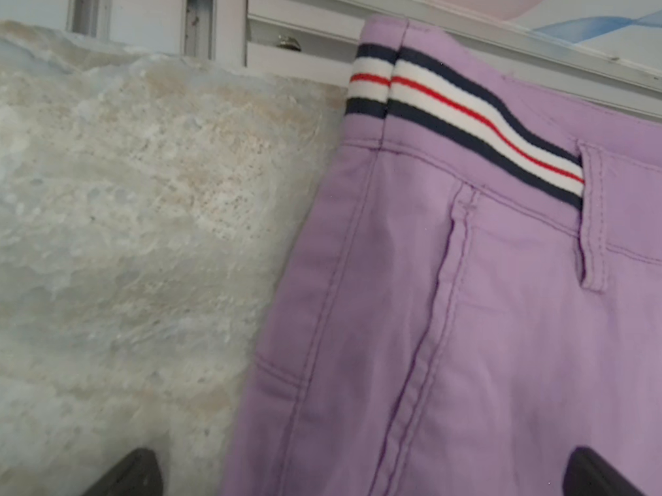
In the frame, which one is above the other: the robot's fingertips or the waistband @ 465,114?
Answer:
The waistband @ 465,114.
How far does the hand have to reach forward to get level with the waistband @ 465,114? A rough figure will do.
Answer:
7 centimetres.
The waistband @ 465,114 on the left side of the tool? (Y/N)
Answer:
N
